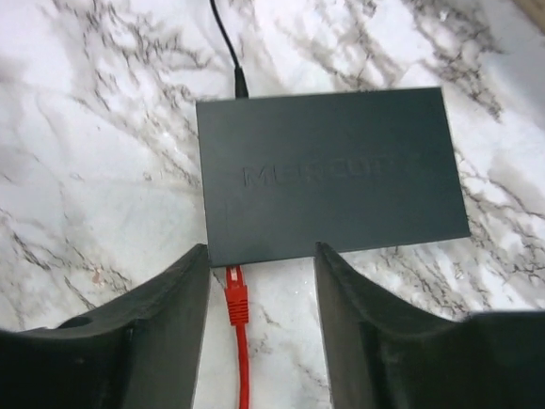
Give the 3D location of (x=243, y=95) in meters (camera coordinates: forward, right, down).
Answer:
(0.244, -0.019, -0.072)

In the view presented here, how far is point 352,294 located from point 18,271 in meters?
0.213

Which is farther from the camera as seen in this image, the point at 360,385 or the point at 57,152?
the point at 57,152

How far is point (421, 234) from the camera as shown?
0.723ft

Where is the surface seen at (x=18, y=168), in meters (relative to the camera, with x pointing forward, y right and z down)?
(0.228, -0.157, -0.022)

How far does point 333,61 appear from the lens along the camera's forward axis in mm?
262

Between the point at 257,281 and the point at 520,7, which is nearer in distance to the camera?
the point at 257,281

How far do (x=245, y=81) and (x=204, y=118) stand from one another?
4.9 cm

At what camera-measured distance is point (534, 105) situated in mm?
273

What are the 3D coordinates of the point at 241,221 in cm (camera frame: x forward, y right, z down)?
(21.1, -1.8, 1.0)

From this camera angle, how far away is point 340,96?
0.230m

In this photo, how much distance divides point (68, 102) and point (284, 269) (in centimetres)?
17.6

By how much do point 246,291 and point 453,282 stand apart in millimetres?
139

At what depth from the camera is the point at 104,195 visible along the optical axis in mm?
231

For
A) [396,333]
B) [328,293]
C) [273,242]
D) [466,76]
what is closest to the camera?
[396,333]

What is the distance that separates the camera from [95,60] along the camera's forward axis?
24.5 cm

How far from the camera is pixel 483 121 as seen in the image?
0.873 feet

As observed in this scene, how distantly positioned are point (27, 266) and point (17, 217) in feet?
0.100

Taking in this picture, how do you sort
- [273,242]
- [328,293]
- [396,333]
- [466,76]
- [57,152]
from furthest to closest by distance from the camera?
[466,76] → [57,152] → [273,242] → [328,293] → [396,333]

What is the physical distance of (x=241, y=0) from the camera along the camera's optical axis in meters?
0.264

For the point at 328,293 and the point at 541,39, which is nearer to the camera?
the point at 328,293

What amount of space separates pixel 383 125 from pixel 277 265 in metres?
0.110

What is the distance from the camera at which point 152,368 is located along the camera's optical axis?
80 mm
